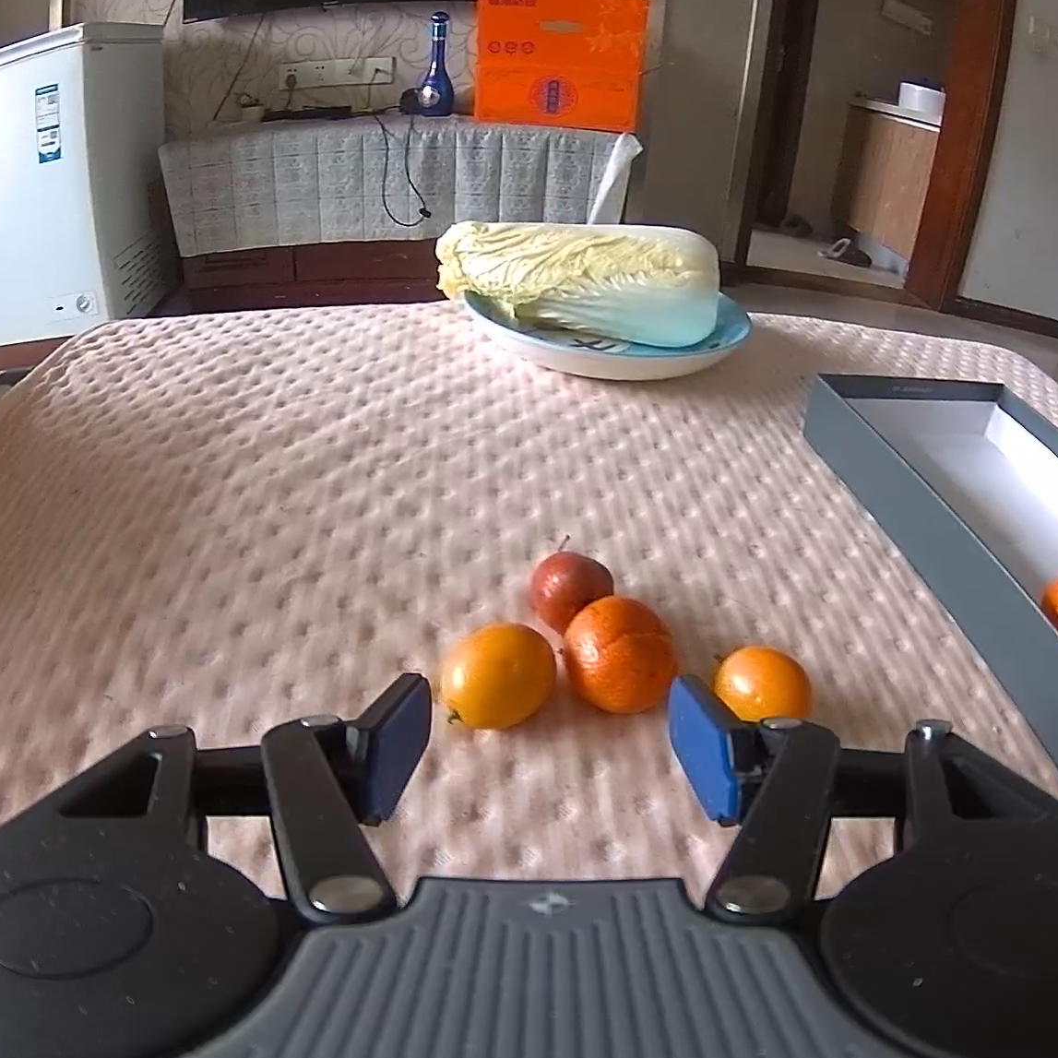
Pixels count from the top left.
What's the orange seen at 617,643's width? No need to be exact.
Close to 4 centimetres.
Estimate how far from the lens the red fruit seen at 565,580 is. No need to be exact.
It's 24 centimetres away.
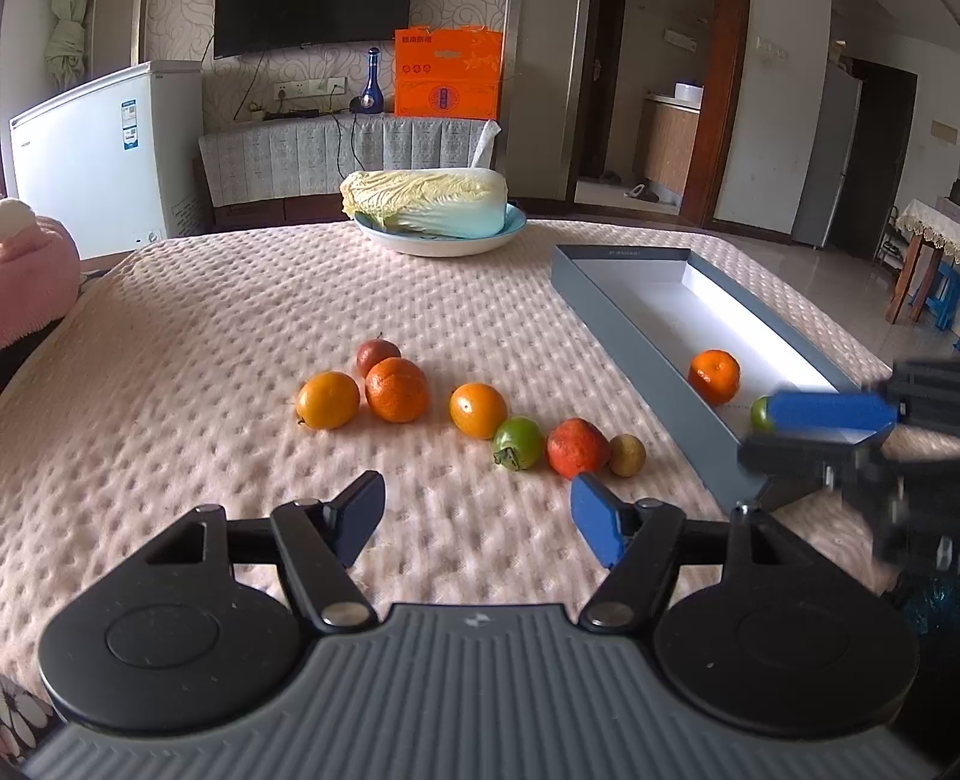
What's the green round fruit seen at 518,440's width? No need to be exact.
Close to 3 centimetres.
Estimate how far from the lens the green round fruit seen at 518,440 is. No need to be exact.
It's 23 centimetres away.
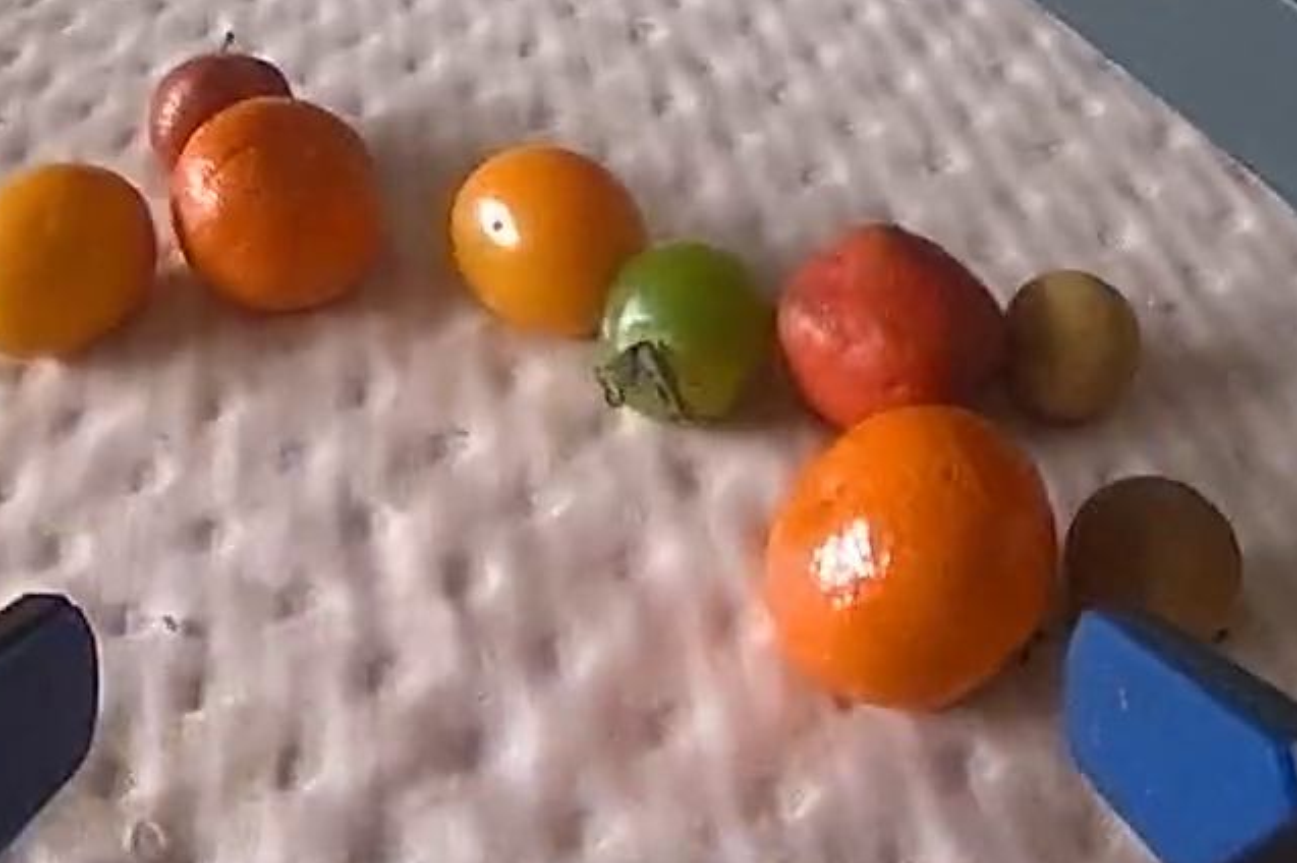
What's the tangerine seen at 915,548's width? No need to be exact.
Close to 4 centimetres.
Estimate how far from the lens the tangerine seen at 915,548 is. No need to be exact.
It's 18 centimetres away.
